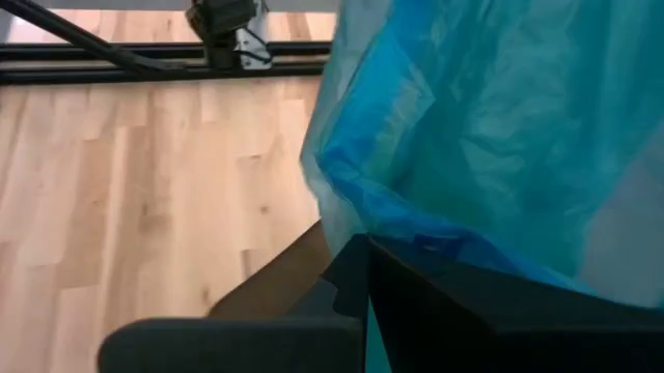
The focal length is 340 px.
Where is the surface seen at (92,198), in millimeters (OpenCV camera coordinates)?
(-342, 14, 473)

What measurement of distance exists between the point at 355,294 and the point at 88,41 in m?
0.625

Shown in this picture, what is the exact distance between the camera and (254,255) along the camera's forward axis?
1.551 feet

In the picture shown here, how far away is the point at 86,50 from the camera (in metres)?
0.511

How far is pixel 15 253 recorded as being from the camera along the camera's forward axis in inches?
16.75

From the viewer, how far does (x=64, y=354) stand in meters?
0.386

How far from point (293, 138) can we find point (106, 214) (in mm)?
298

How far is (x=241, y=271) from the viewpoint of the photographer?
0.459 meters

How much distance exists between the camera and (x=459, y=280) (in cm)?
6.1

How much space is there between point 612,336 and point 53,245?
568 mm

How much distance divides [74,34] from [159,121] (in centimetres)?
16.1

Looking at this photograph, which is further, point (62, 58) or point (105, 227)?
point (62, 58)

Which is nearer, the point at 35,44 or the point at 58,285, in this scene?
the point at 58,285

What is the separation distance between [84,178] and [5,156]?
0.116 meters

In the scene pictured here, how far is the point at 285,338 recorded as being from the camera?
35 millimetres

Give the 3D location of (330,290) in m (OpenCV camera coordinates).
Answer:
(-0.001, 0.020, 0.065)

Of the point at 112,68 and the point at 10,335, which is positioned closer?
the point at 10,335

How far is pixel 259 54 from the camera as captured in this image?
62.4 centimetres

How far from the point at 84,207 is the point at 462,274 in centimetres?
54.7

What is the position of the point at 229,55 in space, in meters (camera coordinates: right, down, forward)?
(-0.180, -0.231, 0.581)

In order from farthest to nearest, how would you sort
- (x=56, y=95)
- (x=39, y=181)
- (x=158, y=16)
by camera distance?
(x=158, y=16)
(x=56, y=95)
(x=39, y=181)

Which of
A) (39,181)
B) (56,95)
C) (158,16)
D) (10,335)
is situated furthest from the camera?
(158,16)

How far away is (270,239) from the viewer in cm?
48.6
